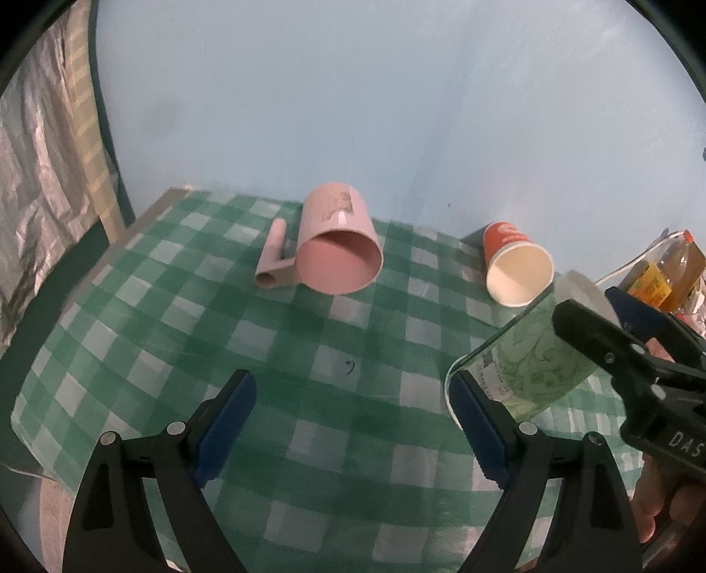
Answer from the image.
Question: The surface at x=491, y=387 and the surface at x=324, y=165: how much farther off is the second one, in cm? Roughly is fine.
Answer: 16 cm

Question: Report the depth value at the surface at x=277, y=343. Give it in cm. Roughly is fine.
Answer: 21 cm

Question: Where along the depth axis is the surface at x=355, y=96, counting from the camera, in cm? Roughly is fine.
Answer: 24 cm

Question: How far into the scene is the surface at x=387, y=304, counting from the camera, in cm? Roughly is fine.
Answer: 26 cm

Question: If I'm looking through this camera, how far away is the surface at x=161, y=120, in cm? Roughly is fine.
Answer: 25 cm

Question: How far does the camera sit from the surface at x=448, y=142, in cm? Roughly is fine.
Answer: 27 cm

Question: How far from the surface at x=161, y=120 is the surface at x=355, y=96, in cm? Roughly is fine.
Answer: 28 cm

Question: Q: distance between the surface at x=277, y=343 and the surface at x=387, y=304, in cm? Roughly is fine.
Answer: 11 cm

